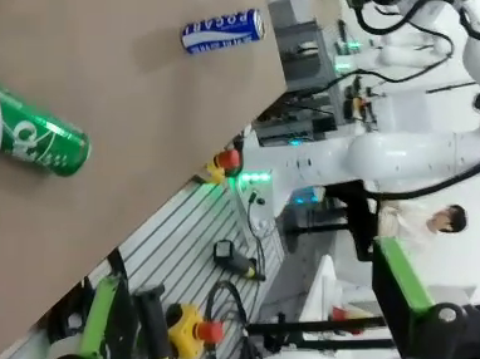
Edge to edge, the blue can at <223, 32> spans 53 mm.
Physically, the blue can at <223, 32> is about 141 mm in length.
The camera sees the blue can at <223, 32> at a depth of 717 mm.
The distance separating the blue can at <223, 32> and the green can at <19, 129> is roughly 423 mm.
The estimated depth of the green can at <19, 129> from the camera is 360 mm.
